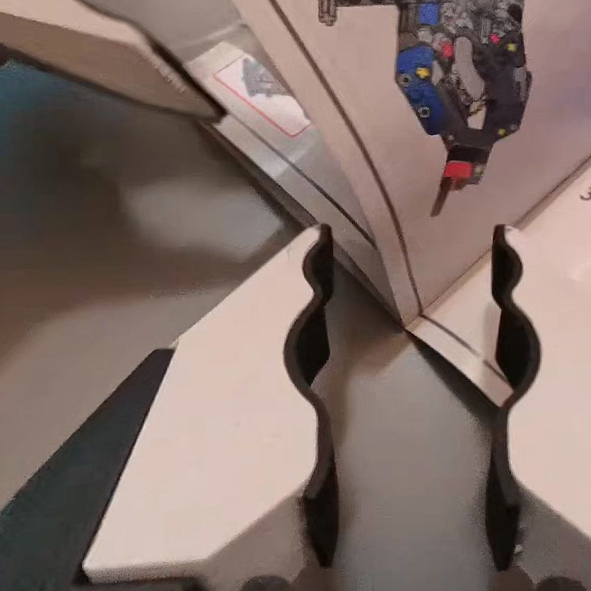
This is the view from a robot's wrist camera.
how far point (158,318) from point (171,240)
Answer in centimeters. I'd say 2.8 cm.
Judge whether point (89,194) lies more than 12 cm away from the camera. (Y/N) Y.
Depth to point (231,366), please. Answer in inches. Close to 3.6 in.
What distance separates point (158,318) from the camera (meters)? The depth is 0.195 m.
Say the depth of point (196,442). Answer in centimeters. It's about 8.1 cm away.
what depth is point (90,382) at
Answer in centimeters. Approximately 19.2 cm.
